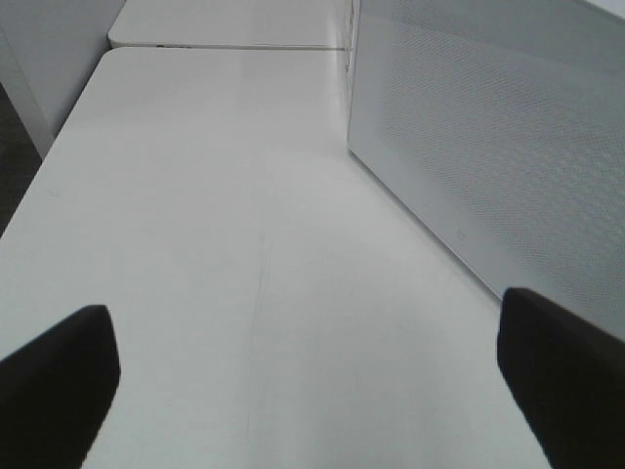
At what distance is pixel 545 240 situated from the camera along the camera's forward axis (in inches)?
13.77

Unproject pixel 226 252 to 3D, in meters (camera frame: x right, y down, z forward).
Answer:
(-0.082, 0.038, 0.465)

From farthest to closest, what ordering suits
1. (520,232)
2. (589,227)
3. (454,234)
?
(454,234) → (520,232) → (589,227)

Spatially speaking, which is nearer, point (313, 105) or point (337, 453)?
point (337, 453)

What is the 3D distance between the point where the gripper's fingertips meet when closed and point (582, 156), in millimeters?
252

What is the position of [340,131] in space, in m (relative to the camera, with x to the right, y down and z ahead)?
(0.036, -0.100, 0.591)

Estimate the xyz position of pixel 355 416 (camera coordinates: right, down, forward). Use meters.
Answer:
(0.033, 0.151, 0.359)

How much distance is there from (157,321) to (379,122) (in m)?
0.281

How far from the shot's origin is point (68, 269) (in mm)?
453

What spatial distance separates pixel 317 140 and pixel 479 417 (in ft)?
1.132

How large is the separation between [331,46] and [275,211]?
1.130ft

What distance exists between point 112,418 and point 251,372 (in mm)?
105

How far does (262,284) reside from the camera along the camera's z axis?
17.30 inches

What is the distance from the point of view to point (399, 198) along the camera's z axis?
0.512 m

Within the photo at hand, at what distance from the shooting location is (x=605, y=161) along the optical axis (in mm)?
285

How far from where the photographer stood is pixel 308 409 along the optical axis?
0.363 meters

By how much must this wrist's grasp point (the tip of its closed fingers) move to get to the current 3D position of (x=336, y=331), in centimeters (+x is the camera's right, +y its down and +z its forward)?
(2.2, 6.8, 28.6)

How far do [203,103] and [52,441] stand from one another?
22.76 inches

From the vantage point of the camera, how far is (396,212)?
500 mm

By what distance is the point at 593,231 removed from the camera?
0.310 meters

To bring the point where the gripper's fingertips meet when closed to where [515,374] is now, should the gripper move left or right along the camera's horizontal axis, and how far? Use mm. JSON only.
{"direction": "right", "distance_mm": 48}

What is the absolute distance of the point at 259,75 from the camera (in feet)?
2.220

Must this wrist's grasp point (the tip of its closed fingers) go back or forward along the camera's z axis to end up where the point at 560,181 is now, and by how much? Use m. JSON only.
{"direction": "forward", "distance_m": 0.199}

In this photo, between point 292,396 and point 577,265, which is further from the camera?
point 292,396

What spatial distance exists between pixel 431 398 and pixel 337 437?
0.078m

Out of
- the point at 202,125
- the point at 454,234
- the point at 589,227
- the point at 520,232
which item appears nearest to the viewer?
the point at 589,227
